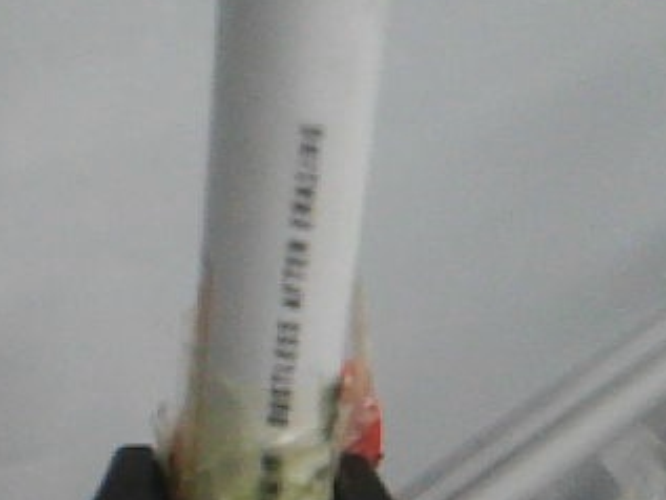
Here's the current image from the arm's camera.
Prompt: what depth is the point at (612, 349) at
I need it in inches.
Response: 14.5 inches

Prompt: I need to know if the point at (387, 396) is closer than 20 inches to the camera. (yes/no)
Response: Yes

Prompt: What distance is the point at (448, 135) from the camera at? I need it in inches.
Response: 8.8 inches

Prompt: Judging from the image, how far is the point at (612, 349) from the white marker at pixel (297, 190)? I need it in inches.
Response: 12.0 inches

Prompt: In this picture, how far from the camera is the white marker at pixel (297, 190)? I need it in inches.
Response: 3.3 inches

